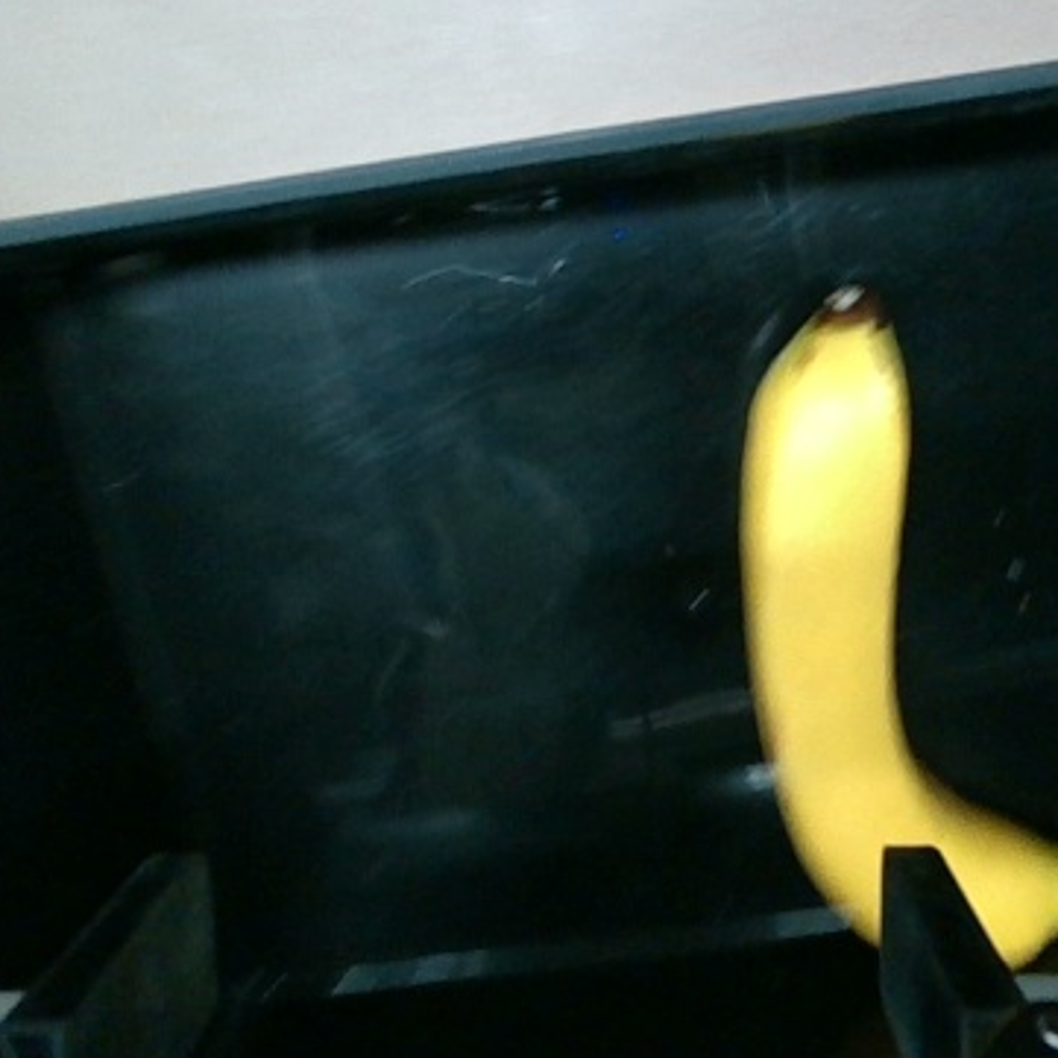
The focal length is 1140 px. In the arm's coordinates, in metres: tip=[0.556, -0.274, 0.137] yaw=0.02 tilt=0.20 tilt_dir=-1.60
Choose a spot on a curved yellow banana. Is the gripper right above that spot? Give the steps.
Curved yellow banana: pixel (827, 432)
Spot straight below the gripper: (589, 531)
Offset right in the picture ≈ 0.056 m
Offset up in the picture ≈ 0.036 m
Picture right, in the arm's axes = (cos(yaw), sin(yaw)) = (cos(0.02), sin(0.02)) = (1.000, 0.020)
Picture up, in the arm's axes = (-sin(yaw), cos(yaw)) = (-0.020, 1.000)
Move = offset right × picture right + offset up × picture up = 0.056 × (1.000, 0.020) + 0.036 × (-0.020, 1.000) = (0.055, 0.037) m
Goal = tip + move = (0.556, -0.274) + (0.055, 0.037) = (0.611, -0.237) m
Distance to move = √(0.055² + 0.037²) = 0.066 m
Lined up (within 0.02 m)? 0.066 ≥ 0.02, so no
